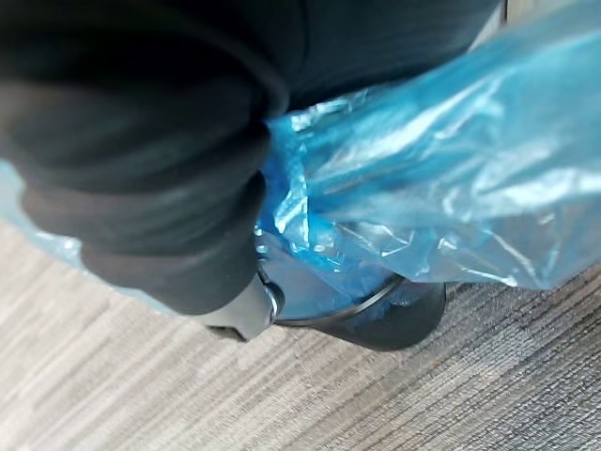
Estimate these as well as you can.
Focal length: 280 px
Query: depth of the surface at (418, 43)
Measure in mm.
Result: Along the camera's viewing axis, the surface at (418, 43) is 61 millimeters out.
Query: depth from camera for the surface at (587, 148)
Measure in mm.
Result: The surface at (587, 148) sits 70 millimeters from the camera.
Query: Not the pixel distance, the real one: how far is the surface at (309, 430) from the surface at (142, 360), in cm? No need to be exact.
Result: The distance from the surface at (309, 430) to the surface at (142, 360) is 43 centimeters.
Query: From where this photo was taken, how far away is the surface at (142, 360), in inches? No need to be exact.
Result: In camera coordinates, the surface at (142, 360) has a depth of 24 inches.
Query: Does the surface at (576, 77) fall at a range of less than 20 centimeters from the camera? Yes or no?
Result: Yes
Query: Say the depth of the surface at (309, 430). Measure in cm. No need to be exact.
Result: Relative to the camera, the surface at (309, 430) sits at a depth of 39 centimeters.
